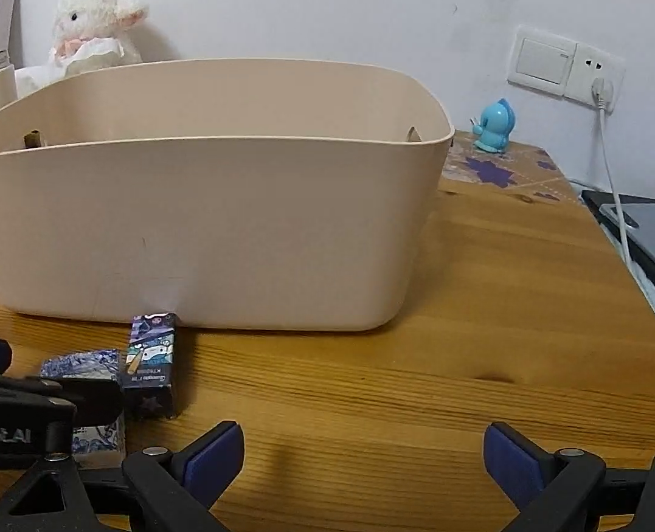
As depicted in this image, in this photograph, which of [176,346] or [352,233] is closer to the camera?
[352,233]

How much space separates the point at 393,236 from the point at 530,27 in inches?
19.64

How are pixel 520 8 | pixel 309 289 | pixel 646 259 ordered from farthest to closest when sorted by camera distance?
pixel 520 8 > pixel 646 259 > pixel 309 289

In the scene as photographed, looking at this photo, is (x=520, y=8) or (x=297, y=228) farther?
(x=520, y=8)

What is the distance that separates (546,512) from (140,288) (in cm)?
21.0

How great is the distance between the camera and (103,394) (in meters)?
0.162

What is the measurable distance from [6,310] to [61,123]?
163 mm

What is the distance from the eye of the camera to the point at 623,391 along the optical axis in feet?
0.746

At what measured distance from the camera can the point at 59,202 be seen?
0.187 metres

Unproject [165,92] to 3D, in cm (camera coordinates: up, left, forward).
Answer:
(14.8, 13.7, 34.7)

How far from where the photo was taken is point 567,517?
6.0 centimetres

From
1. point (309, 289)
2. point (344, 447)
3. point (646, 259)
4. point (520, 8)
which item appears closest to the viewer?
point (344, 447)

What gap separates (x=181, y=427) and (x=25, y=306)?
0.137 m

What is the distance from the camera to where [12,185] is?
7.11 inches

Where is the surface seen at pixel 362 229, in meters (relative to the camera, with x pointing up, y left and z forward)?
(0.016, -0.015, 0.202)

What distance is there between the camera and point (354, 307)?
0.767 feet

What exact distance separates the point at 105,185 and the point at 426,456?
0.621 feet

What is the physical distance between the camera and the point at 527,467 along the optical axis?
3.69 inches

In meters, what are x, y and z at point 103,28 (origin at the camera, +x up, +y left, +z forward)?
(0.318, 0.297, 0.487)

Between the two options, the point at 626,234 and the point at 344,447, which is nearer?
the point at 344,447

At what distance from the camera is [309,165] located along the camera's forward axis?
7.09 inches

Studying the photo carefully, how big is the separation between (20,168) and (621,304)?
39.9 cm

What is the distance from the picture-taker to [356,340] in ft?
0.829
